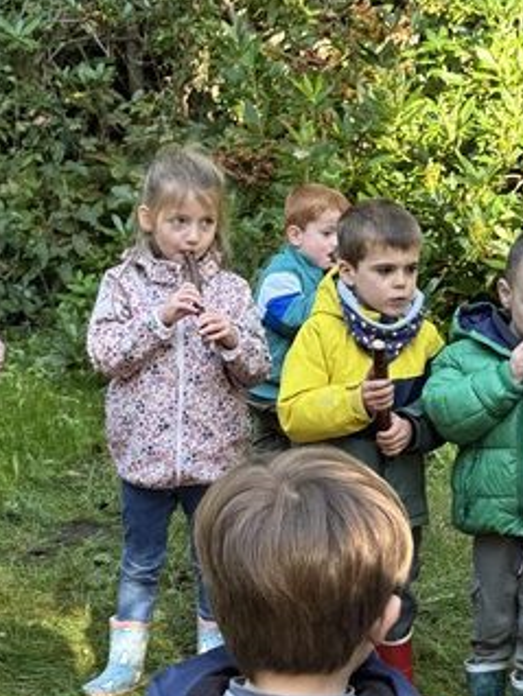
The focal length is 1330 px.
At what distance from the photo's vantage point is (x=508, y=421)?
13.3 feet

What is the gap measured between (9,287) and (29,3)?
70.8 inches

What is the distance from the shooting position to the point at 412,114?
760 cm

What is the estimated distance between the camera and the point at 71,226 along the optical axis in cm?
852

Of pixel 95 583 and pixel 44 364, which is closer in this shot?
pixel 95 583

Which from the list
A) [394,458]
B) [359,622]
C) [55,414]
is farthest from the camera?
[55,414]

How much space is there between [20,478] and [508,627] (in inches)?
124

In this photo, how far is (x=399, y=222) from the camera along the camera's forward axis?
4177mm

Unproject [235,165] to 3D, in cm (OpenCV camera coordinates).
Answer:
(-16, -109, 799)

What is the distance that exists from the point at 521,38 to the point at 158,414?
3.98m

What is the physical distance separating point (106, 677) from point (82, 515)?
174 centimetres

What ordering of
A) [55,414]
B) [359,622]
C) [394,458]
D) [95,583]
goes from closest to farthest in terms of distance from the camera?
[359,622] → [394,458] → [95,583] → [55,414]

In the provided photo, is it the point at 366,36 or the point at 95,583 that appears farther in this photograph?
the point at 366,36

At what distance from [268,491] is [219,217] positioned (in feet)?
8.18

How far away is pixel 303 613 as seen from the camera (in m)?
2.03

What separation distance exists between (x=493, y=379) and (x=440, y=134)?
3.87 metres

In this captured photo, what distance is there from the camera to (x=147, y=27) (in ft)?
28.7

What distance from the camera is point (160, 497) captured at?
14.9 ft

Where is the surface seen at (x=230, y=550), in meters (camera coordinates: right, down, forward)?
(-0.05, 0.32, 2.08)

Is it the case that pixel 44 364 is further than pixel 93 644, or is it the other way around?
pixel 44 364

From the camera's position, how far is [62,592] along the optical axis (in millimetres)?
5420

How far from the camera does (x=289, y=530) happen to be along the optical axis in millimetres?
2065

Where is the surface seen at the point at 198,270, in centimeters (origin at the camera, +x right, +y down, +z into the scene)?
(-21, -26, 448)
